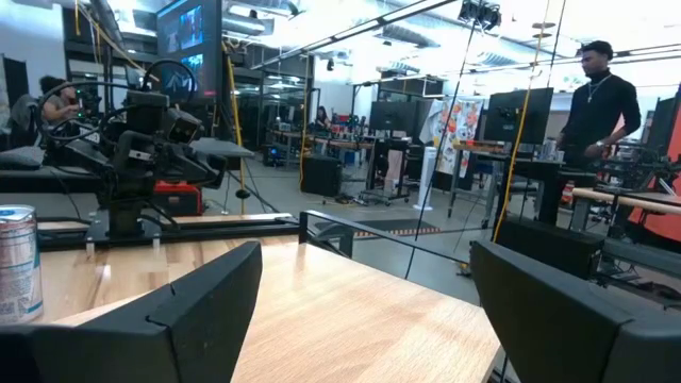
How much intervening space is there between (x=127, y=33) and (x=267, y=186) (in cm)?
255.5

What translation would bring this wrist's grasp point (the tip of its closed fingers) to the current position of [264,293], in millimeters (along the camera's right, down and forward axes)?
(-122, 132, 414)

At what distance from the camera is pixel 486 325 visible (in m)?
0.500

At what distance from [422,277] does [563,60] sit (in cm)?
389.3

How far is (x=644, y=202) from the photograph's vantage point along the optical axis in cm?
202.4

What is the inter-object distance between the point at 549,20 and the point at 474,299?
3.985 metres

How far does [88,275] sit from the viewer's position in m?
0.522

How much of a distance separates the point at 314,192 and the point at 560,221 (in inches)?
122.29

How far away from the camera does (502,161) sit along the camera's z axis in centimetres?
261.9

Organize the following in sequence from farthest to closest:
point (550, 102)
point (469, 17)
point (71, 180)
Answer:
1. point (469, 17)
2. point (550, 102)
3. point (71, 180)

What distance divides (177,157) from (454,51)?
5435mm

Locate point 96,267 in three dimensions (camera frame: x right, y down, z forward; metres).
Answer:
(-0.386, 0.118, 0.547)

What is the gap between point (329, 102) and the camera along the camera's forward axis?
532.5cm

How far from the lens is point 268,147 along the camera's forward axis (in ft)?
17.632

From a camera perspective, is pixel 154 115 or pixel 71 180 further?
pixel 71 180

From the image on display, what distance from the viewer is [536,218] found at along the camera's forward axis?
255.9 centimetres

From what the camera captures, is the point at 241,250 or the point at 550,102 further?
the point at 550,102

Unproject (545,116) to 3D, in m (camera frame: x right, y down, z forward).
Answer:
(1.369, -0.510, 2.249)

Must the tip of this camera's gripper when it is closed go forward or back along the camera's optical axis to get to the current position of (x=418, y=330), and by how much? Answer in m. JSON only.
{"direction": "forward", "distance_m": 0.361}

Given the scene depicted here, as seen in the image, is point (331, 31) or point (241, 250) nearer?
point (241, 250)

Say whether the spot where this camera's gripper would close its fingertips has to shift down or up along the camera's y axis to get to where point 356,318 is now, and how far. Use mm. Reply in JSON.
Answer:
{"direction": "down", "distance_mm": 157}

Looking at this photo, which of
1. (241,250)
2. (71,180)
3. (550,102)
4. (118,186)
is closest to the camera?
(241,250)

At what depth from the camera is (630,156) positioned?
259.5 centimetres

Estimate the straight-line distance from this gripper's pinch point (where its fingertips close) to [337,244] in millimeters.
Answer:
707

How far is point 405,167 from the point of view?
488.0 cm

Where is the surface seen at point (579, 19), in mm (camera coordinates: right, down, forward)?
(3121, -2248, 4390)

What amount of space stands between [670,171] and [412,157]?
273.5 centimetres
